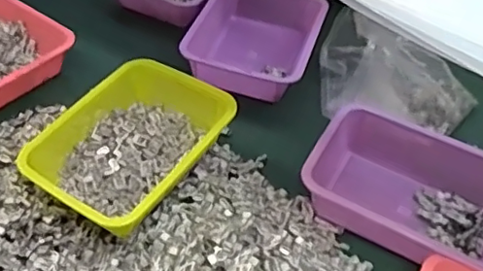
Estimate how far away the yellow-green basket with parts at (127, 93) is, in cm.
78.9
